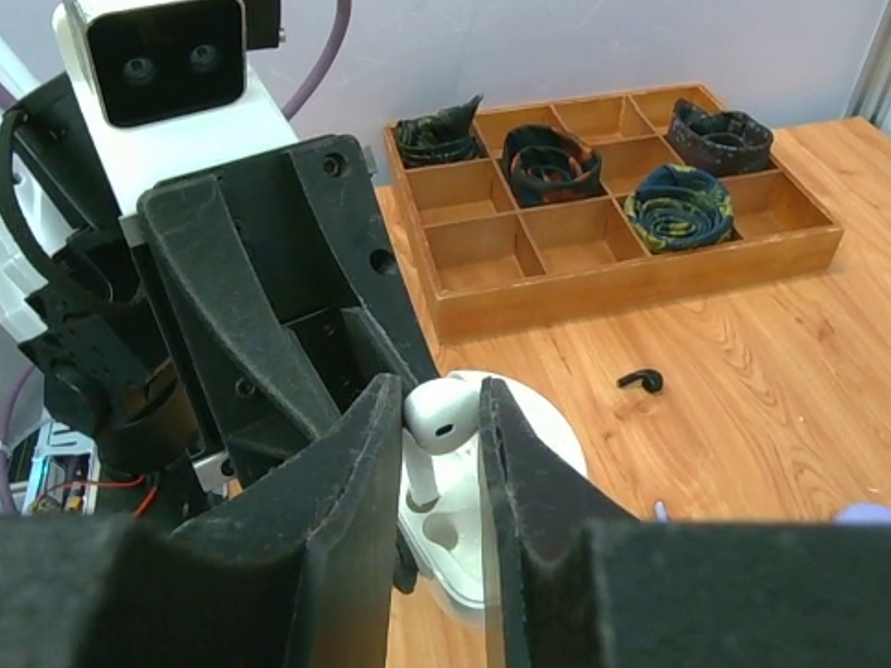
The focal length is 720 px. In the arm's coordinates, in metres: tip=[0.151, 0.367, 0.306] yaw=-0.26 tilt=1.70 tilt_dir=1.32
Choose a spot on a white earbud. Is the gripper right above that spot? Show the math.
White earbud: at (445, 414)
Spot straight below the gripper: (442, 445)
Error right in the picture ~ 0.002 m
Error up in the picture ~ -0.007 m, after correcting for the viewing angle (in raw pixels, the point is above the landing spot)
Picture right, in the arm's axes = (cos(yaw), sin(yaw)) = (cos(-0.26), sin(-0.26)) = (0.966, -0.257)
Picture up, in the arm's axes = (-sin(yaw), cos(yaw)) = (0.257, 0.966)
Move = error right * picture right + error up * picture up = 0.002 * (0.966, -0.257) + (-0.007) * (0.257, 0.966) = (0.000, -0.007) m
Target = tip + move = (0.151, 0.367) + (0.000, -0.007) = (0.151, 0.360) m
Distance to move = sqrt(0.000**2 + (-0.007)**2) = 0.007 m
Lined up (within 0.02 m)? 0.007 < 0.02, so yes
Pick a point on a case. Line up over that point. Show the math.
Case: at (458, 558)
Spot straight below the gripper: (442, 445)
Error right in the picture ~ 0.004 m
Error up in the picture ~ -0.022 m
Picture right, in the arm's axes = (cos(yaw), sin(yaw)) = (cos(-0.26), sin(-0.26)) = (0.966, -0.257)
Picture up, in the arm's axes = (-sin(yaw), cos(yaw)) = (0.257, 0.966)
Move = error right * picture right + error up * picture up = 0.004 * (0.966, -0.257) + (-0.022) * (0.257, 0.966) = (-0.002, -0.022) m
Target = tip + move = (0.151, 0.367) + (-0.002, -0.022) = (0.149, 0.345) m
Distance to move = sqrt((-0.002)**2 + (-0.022)**2) = 0.022 m
Lined up already (within 0.02 m)? 0.022 >= 0.02, so no
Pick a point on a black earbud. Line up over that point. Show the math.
Black earbud: at (646, 381)
Spot straight below the gripper: (442, 445)
Error right in the picture ~ 0.138 m
Error up in the picture ~ 0.256 m
Picture right, in the arm's axes = (cos(yaw), sin(yaw)) = (cos(-0.26), sin(-0.26)) = (0.966, -0.257)
Picture up, in the arm's axes = (-sin(yaw), cos(yaw)) = (0.257, 0.966)
Move = error right * picture right + error up * picture up = 0.138 * (0.966, -0.257) + 0.256 * (0.257, 0.966) = (0.199, 0.212) m
Target = tip + move = (0.151, 0.367) + (0.199, 0.212) = (0.350, 0.579) m
Distance to move = sqrt(0.199**2 + 0.212**2) = 0.291 m
Lined up already (within 0.02 m)? 0.291 >= 0.02, so no
